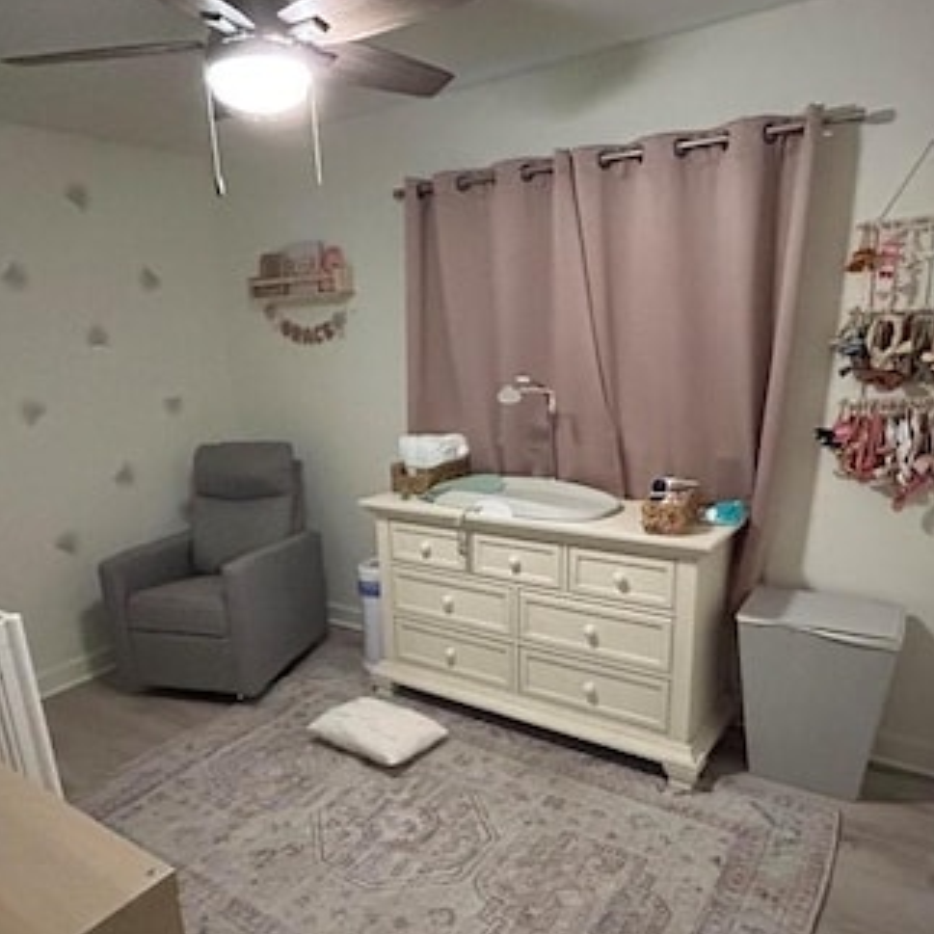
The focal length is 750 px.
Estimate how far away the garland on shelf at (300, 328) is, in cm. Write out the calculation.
Edges: (269, 320), (349, 320)
Real size ≈ 37.1 cm
Size in the image = 349 - 269 = 80 px
Depth = focal length · real size / size in the image = 750 · 37.1 / 80 = 347.8 cm
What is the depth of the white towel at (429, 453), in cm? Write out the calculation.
Edges: (398, 452), (470, 449)
Real size ≈ 27.4 cm
Size in the image = √((470 - 398)² + (452 - 449)²) = 72 px
Depth = focal length · real size / size in the image = 750 · 27.4 / 72 = 285.4 cm
